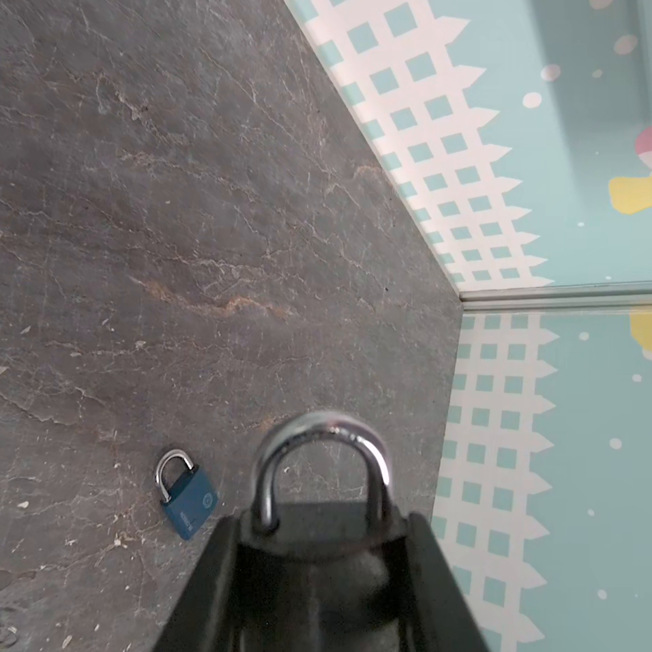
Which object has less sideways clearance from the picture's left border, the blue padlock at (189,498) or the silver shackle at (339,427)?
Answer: the blue padlock
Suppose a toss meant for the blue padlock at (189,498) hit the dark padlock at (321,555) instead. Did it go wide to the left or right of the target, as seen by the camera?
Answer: right
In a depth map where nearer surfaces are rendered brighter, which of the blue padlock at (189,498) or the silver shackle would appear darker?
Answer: the blue padlock
